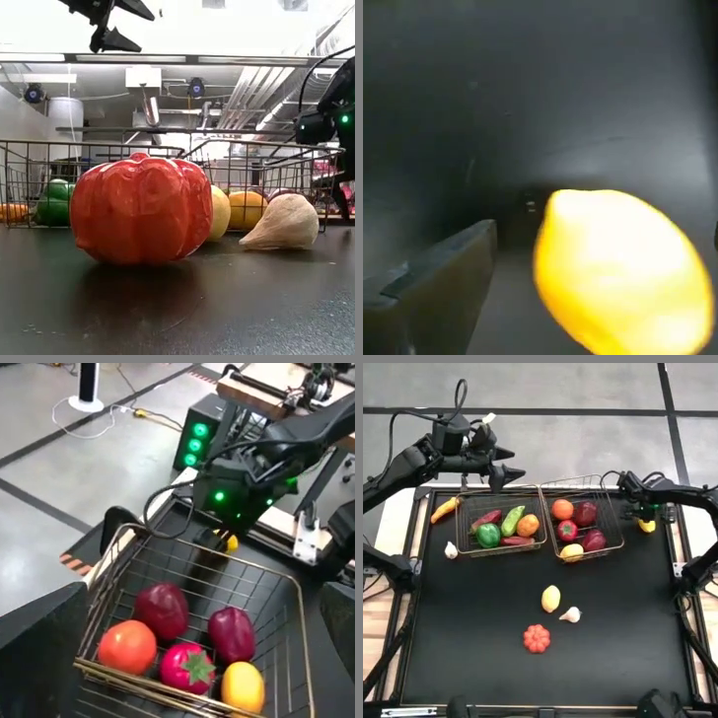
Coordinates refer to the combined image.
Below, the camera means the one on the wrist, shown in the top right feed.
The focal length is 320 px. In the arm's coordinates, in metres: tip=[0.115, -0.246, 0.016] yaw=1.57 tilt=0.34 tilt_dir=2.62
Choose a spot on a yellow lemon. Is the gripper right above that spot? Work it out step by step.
Yellow lemon: pixel (620, 271)
Going straight down, the gripper lands at: (613, 232)
Gap right in the image ≈ -0.002 m
Gap up in the image ≈ -0.009 m
Image right, in the arm's axes = (cos(yaw), sin(yaw)) = (cos(1.57), sin(1.57)) = (0.001, 1.000)
Image up, in the arm's axes = (-sin(yaw), cos(yaw)) = (-1.000, 0.001)
Move = gap right * image right + gap up * image up = -0.002 * (0.001, 1.000) + (-0.009) * (-1.000, 0.001) = (0.009, -0.002) m
New position = tip + move = (0.115, -0.246) + (0.009, -0.002) = (0.124, -0.248) m
Distance to move = sqrt(0.009^2 + (-0.002)^2) = 0.009 m
Lined up (within 0.02 m)? 0.009 < 0.02, so yes
